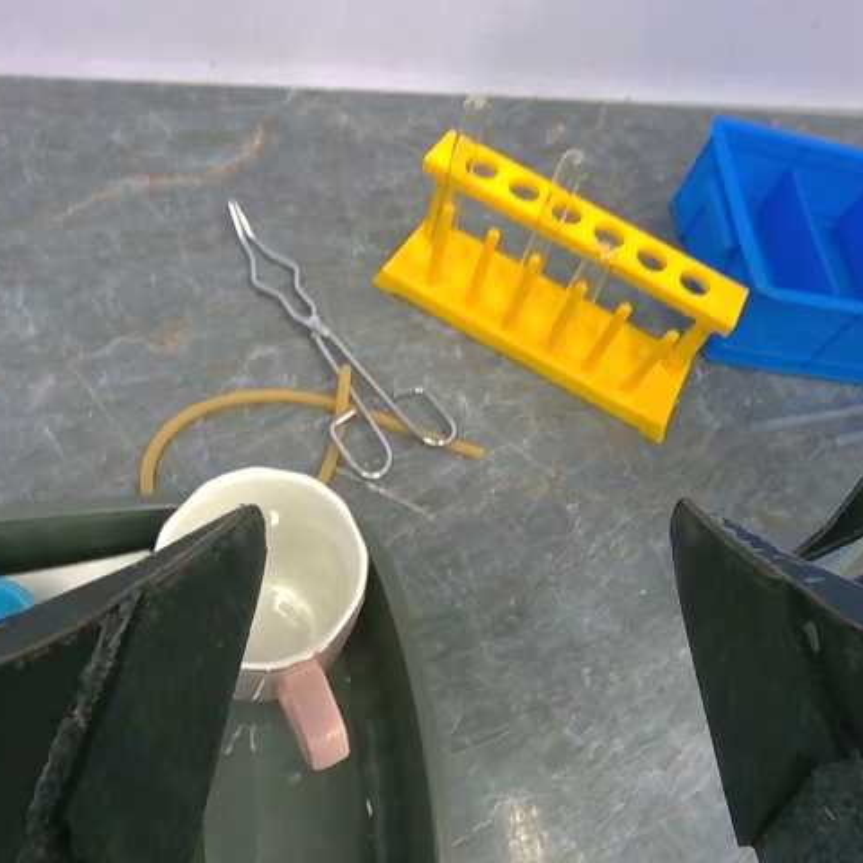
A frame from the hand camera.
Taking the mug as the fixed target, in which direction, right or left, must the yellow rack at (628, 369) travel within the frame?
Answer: Left.
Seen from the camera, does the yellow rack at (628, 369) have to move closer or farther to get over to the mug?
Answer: Closer.
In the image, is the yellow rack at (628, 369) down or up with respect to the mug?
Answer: Up.
